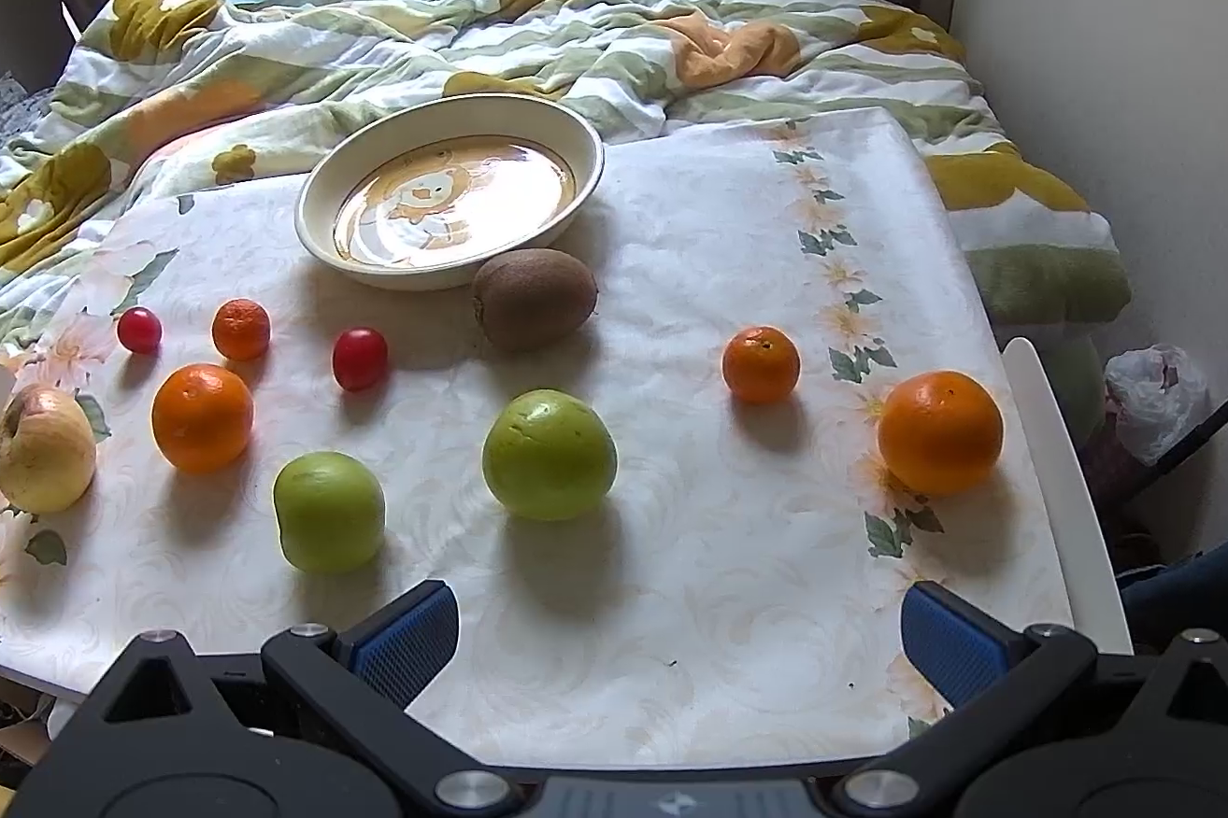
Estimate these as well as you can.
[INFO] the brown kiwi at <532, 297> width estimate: 6.0 cm.
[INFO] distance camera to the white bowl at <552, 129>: 43.2 cm.
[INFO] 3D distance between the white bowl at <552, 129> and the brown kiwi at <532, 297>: 17.7 cm.
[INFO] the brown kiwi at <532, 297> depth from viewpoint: 32.3 cm.
